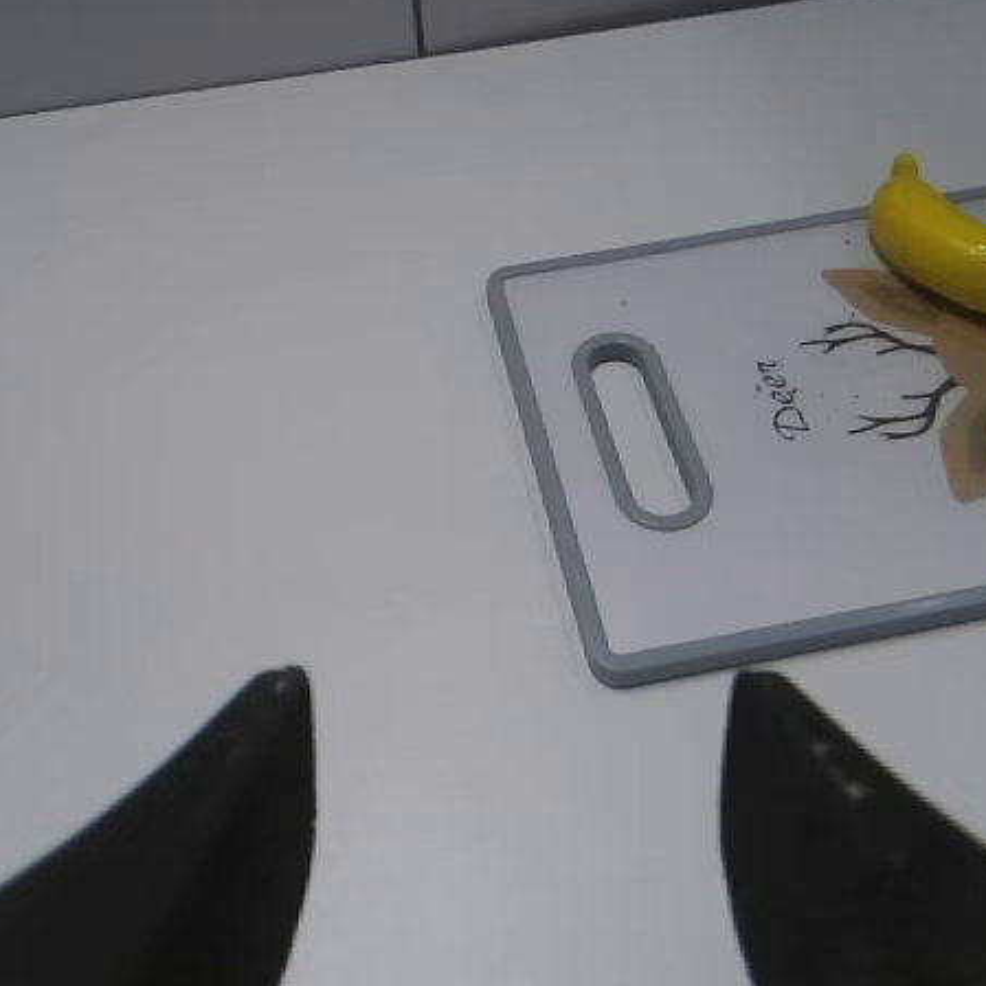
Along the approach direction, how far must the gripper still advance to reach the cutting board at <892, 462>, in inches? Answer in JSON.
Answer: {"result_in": 12.4}
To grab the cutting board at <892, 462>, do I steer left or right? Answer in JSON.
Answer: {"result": "right"}
